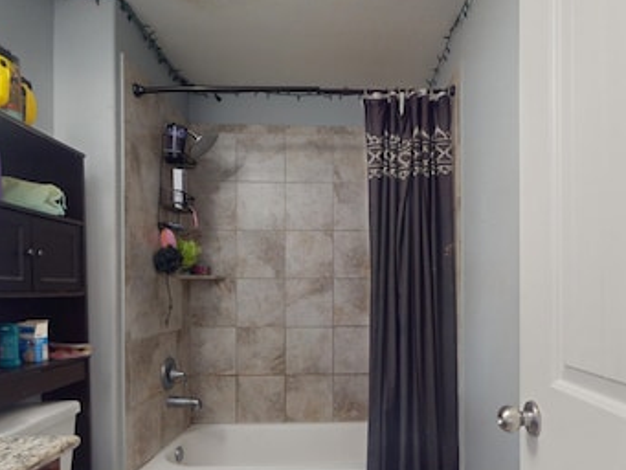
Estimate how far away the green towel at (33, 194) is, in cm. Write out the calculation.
Endpoints: (1, 187), (66, 203)
True size ≈ 21.6 cm
Size in pixels = √((66 − 1)² + (203 − 187)²) = 67 px
Focal length ≈ 470 px
Distance = focal length × true size / size in pixels = 470 × 21.6 / 67 = 151.5 cm
